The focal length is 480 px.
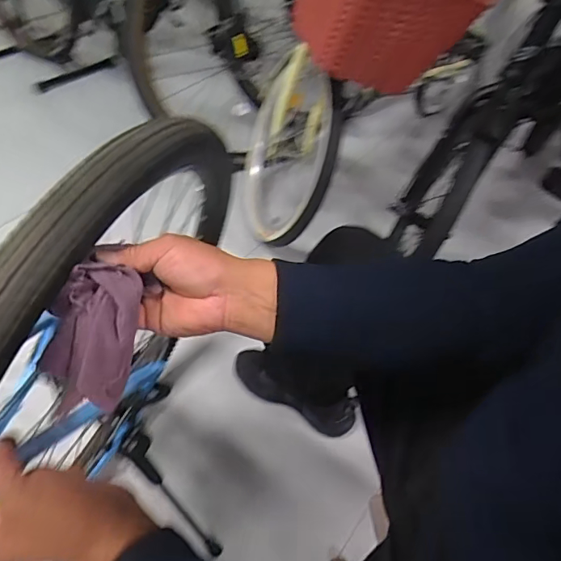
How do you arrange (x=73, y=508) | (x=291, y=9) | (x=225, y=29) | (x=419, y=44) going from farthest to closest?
(x=291, y=9) → (x=225, y=29) → (x=419, y=44) → (x=73, y=508)

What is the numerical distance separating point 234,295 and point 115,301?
96 mm

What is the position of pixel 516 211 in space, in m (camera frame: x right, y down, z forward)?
(0.688, -0.200, 1.419)

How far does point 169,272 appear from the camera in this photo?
0.399 metres

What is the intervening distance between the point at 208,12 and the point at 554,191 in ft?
5.507

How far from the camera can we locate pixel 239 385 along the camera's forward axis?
1008 millimetres

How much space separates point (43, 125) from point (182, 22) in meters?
0.807

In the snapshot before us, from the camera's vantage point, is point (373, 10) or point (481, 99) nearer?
point (373, 10)

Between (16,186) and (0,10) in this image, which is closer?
(16,186)

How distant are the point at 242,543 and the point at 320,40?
1.162 m

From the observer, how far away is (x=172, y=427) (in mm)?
945

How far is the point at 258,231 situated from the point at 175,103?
0.517m

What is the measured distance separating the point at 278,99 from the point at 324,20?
0.812 ft

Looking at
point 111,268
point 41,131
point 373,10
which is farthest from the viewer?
point 41,131

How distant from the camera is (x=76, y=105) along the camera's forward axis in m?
1.845

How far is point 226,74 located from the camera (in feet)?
4.704

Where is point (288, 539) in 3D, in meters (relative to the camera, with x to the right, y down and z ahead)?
(0.013, 0.459, 0.835)

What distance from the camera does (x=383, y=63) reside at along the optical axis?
0.937 metres

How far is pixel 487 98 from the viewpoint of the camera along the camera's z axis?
0.939 m

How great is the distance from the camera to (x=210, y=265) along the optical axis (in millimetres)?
398

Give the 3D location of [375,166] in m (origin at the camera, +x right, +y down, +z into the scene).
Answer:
(0.298, -0.358, 1.528)

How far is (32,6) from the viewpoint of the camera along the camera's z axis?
1.830m

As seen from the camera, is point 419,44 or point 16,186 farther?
point 16,186
